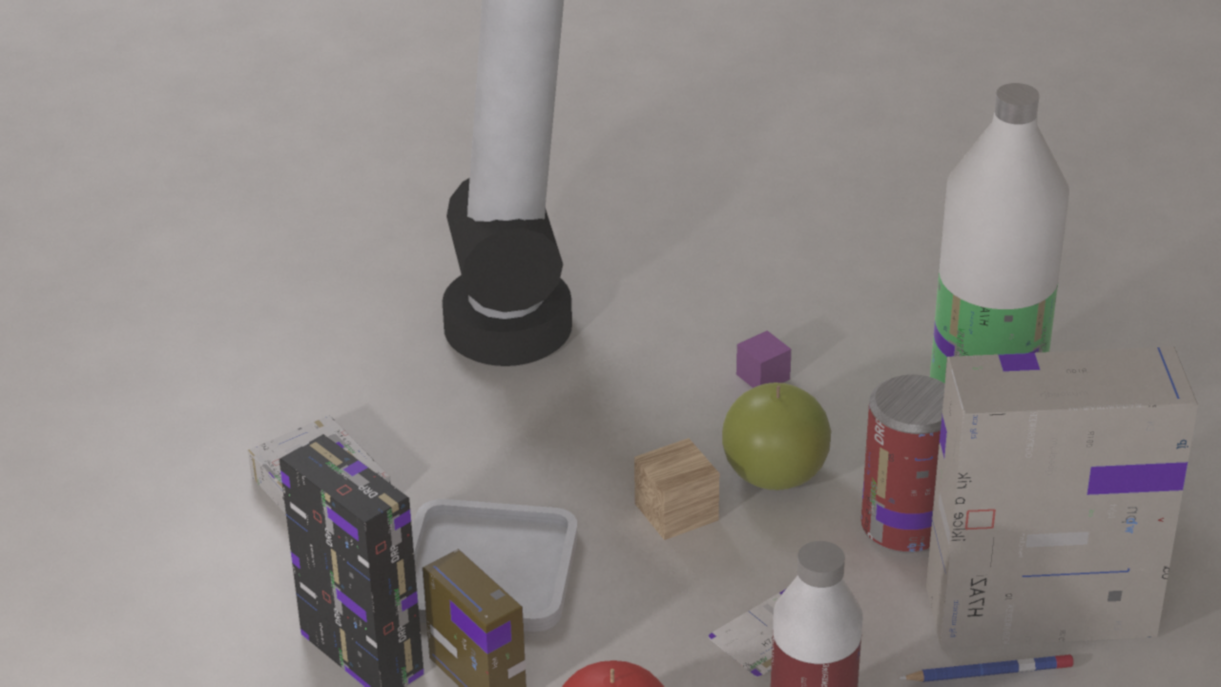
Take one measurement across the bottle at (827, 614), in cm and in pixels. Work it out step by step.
Actual size ≈ 5.7 cm
Opposite edges: (774, 613), (862, 616)
Size in pixels = √((862 - 774)² + (616 - 613)²) = 88 px
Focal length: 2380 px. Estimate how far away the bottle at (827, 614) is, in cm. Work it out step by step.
Depth = focal length × actual size / size in pixels = 2380 × 5.7 / 88 = 154.2 cm
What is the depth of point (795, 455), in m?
1.771
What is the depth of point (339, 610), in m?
1.632
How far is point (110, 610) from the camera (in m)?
1.721
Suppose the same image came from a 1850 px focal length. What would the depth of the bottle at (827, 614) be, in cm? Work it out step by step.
Depth = focal length × actual size / size in pixels = 1850 × 5.7 / 88 = 119.8 cm
